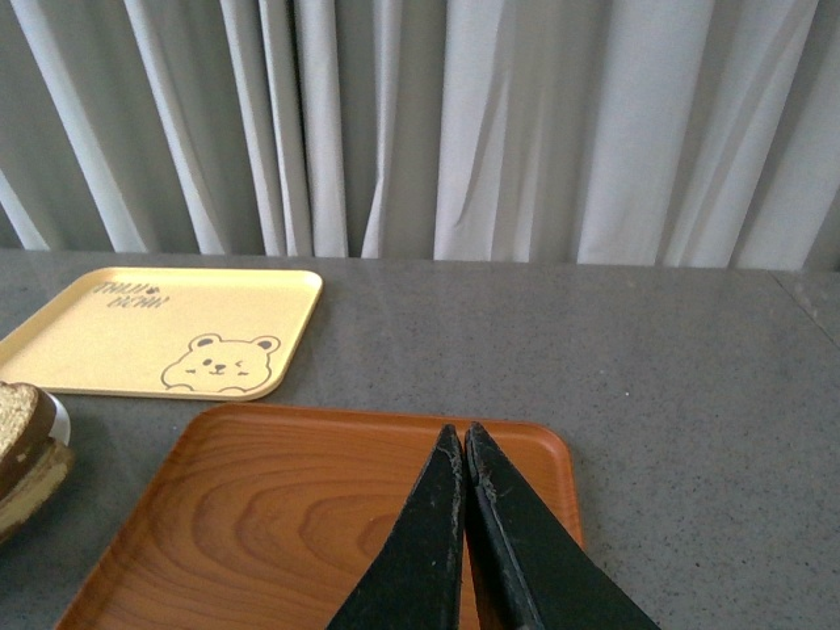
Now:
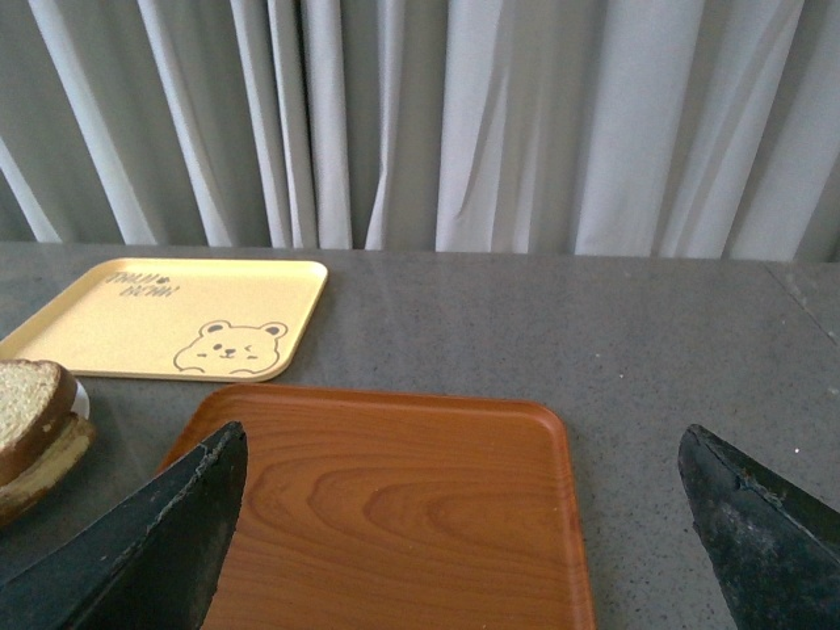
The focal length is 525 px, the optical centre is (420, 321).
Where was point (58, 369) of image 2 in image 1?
[35, 392]
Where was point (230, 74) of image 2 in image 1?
[221, 77]
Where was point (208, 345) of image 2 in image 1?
[197, 361]
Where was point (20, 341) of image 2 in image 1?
[2, 356]
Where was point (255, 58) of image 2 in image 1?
[246, 61]
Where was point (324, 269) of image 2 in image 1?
[319, 279]
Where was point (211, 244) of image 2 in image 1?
[203, 252]
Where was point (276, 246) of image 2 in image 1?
[269, 253]
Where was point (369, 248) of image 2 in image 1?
[365, 256]
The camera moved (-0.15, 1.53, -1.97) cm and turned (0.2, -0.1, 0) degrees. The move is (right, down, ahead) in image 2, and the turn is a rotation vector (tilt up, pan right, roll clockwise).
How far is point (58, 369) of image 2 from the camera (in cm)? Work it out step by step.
Same point in image 1: (35, 392)
Lens distortion: small
Without the rotation = (35, 392) rotated by (-0.2, 0.1, 0) degrees = (36, 394)
Disparity in y = 394 − 369 = 25 px
Pixels from centre = 394 − 321 = 73 px
Depth = (focal length × move down − pixels from centre × move ahead) ÷ disparity = (525 × 1.53 − 73 × (-1.97)) ÷ 25 = (803.25 − (-143.81)) ÷ 25 = 947.06 ÷ 25 = 37.9 cm
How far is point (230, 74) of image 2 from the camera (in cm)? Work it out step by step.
Same point in image 1: (221, 77)
Lens distortion: small
Without the rotation = (221, 77) rotated by (-0.2, 0.1, 0) degrees = (222, 79)
Disparity in x = 222 − 230 = -8 px, too small to triangulate
Depth by eye ≈ 62.1 cm
